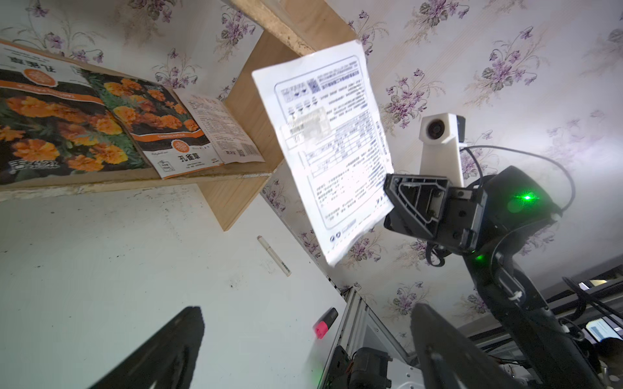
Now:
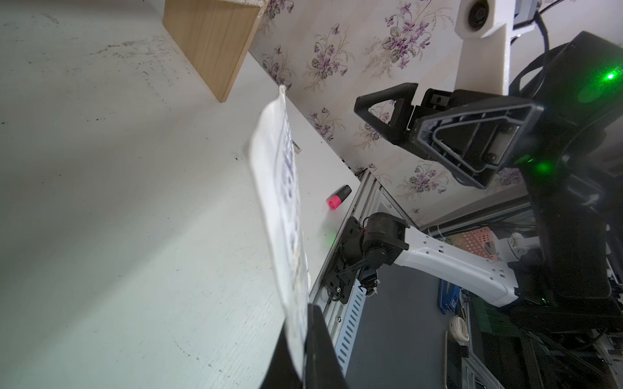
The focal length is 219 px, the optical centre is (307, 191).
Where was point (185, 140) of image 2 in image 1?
[188, 270]
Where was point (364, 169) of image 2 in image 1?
[350, 287]
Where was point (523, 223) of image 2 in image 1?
[507, 357]
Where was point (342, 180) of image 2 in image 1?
[328, 303]
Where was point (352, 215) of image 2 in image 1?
[339, 343]
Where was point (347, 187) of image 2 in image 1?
[333, 310]
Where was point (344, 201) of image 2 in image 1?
[330, 328]
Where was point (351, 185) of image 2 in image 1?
[337, 308]
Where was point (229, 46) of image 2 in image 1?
[240, 194]
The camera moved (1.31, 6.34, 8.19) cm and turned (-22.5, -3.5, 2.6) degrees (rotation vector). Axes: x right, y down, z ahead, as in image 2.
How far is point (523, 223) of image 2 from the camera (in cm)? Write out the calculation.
Same point in image 1: (507, 357)
Lens distortion: small, but non-square pixels can throw off triangulation
Depth ≈ 59.2 cm
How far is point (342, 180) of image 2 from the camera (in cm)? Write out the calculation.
Same point in image 1: (328, 303)
Lens distortion: small, but non-square pixels can throw off triangulation
Depth ≈ 63.1 cm
